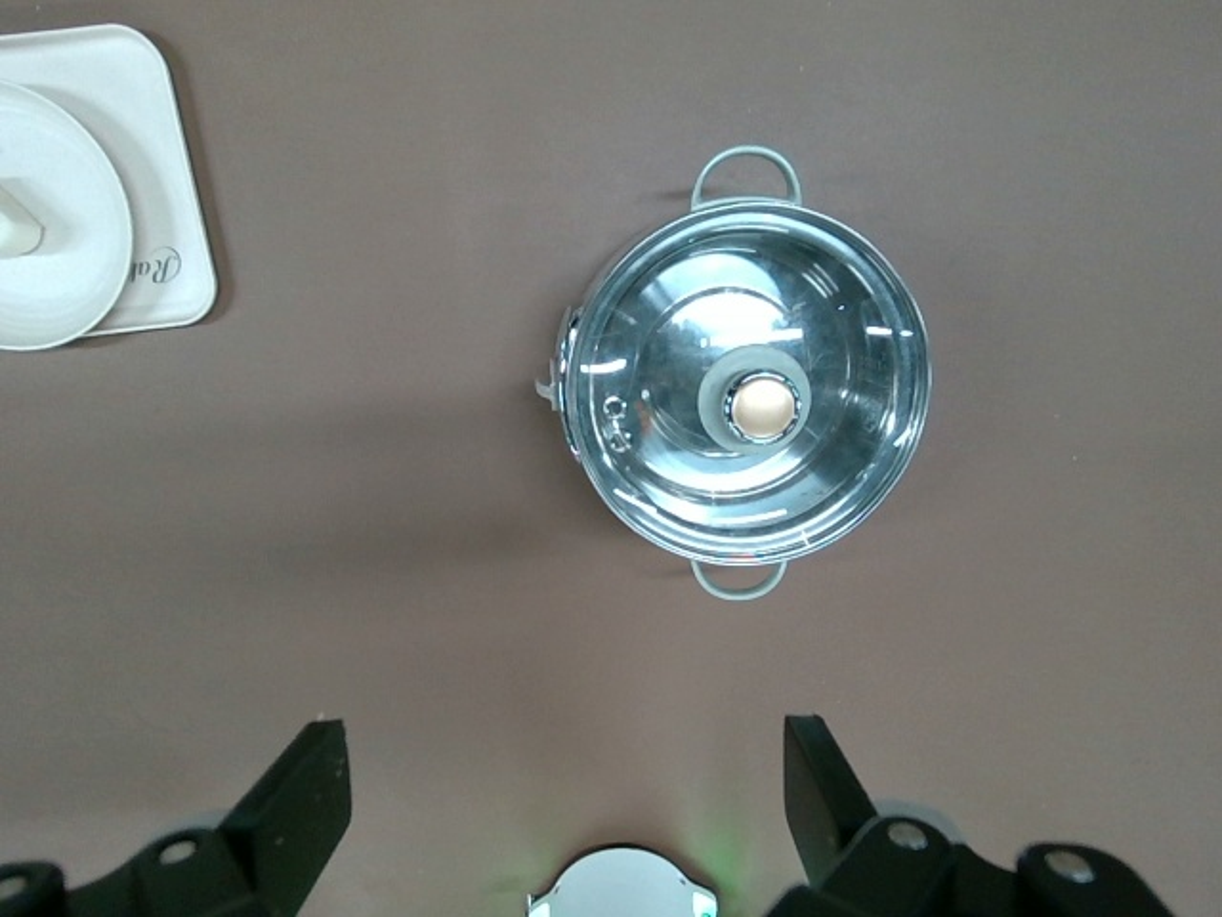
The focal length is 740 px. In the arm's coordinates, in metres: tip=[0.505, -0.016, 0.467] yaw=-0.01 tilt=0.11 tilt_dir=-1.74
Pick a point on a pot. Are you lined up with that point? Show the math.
Pot: at (736, 386)
Where the gripper would land: (603, 434)
Offset right in the image ≈ 0.081 m
Offset up in the image ≈ 0.040 m
Image right, in the arm's axes = (cos(yaw), sin(yaw)) = (cos(-0.01), sin(-0.01)) = (1.000, -0.010)
Image up, in the arm's axes = (-sin(yaw), cos(yaw)) = (0.010, 1.000)
Move = offset right × image right + offset up × image up = 0.081 × (1.000, -0.010) + 0.040 × (0.010, 1.000) = (0.081, 0.039) m
New position = tip + move = (0.505, -0.016) + (0.081, 0.039) = (0.586, 0.023) m
Distance to move = √(0.081² + 0.039²) = 0.090 m
Lined up (within 0.02 m)? 0.090 ≥ 0.02, so no
